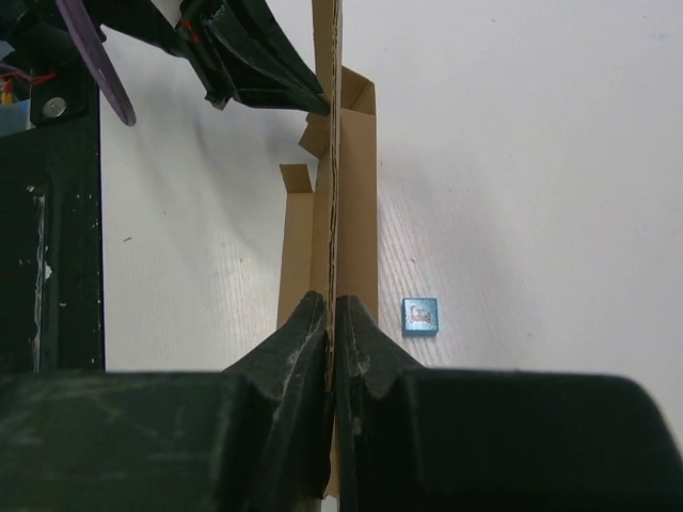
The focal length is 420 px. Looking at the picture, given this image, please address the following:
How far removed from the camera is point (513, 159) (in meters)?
0.406

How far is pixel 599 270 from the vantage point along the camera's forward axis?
360 mm

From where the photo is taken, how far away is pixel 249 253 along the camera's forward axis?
40.8cm

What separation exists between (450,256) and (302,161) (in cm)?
17.8

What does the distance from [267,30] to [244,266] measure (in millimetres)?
205

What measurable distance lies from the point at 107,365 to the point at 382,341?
0.381 metres

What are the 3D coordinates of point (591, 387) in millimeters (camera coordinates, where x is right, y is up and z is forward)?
(20, -11, 33)

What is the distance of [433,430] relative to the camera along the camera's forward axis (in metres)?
0.031

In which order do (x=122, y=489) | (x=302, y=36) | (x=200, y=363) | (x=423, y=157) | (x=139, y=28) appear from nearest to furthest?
(x=122, y=489), (x=139, y=28), (x=200, y=363), (x=423, y=157), (x=302, y=36)

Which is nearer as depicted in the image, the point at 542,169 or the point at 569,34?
the point at 542,169

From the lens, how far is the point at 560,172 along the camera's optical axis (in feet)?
1.296

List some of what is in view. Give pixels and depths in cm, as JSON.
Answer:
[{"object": "tiny blue cube", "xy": [418, 316], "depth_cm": 34.8}]

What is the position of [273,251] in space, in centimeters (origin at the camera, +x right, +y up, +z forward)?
(-6.3, 0.1, 40.6)

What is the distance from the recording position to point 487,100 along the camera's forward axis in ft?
1.416

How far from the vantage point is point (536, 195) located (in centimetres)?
39.1

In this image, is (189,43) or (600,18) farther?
(600,18)

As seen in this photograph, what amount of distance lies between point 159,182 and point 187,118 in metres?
0.083

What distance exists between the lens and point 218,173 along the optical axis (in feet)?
1.455
